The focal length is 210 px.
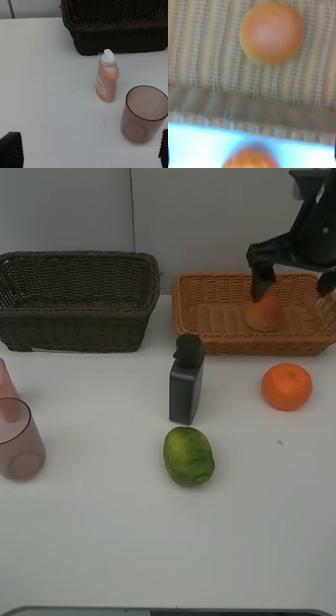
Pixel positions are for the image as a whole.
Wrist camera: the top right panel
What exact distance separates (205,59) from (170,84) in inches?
2.04

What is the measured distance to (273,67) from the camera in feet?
0.84

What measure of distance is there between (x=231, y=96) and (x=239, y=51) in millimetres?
55

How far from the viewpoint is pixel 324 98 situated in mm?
255

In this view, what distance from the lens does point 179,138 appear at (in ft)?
0.89

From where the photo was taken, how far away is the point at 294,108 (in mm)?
243

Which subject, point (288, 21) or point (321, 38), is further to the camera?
point (321, 38)

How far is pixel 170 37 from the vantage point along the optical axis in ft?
0.82

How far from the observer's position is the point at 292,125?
8.15 inches

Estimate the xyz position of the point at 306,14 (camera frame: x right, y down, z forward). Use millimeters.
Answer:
(65, -83, 255)

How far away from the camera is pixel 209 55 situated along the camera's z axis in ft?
0.83

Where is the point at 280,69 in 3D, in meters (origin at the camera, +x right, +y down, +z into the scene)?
(0.034, -0.018, 0.256)

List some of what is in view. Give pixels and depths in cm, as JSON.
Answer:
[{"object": "orange", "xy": [250, 160], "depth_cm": 22.8}, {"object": "apple", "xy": [272, 32], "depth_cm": 20.8}, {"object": "basket floor", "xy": [196, 52], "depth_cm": 25.4}]

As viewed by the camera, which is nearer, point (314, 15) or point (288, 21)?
point (288, 21)

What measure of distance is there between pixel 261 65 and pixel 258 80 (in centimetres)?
1.8

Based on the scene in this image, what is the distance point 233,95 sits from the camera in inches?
9.78

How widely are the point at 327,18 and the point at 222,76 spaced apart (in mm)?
142
